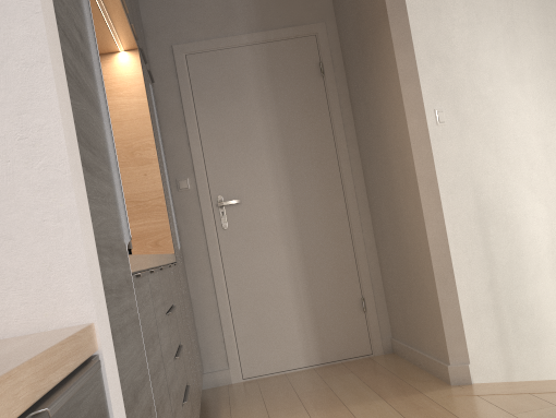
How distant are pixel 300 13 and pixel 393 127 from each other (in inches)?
59.3

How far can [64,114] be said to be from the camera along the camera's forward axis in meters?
1.51

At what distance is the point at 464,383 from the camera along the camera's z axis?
450cm

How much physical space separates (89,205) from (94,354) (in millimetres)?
301

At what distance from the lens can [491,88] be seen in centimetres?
505

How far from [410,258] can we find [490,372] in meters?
0.77

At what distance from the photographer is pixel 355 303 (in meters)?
6.07

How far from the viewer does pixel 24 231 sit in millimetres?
1442

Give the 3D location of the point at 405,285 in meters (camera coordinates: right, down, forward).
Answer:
(0.71, 0.43, 5.35)

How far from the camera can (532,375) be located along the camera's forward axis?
16.2 feet

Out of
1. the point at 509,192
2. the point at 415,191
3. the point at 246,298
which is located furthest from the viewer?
the point at 246,298

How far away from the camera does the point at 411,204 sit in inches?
190

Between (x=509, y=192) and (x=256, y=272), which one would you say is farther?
(x=256, y=272)

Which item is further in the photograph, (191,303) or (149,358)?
(191,303)

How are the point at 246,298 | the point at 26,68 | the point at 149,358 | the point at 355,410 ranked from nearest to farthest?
the point at 26,68 < the point at 149,358 < the point at 355,410 < the point at 246,298

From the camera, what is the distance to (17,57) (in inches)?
57.2

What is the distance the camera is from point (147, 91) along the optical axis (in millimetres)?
4998

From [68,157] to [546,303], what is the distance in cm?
415

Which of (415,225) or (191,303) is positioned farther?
(191,303)

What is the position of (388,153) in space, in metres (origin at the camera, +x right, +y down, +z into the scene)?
(0.59, -0.30, 5.18)

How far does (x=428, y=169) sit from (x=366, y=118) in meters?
1.17

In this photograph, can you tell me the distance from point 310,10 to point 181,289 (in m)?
2.23

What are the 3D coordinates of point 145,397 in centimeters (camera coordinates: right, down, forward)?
(-27, 39, 200)
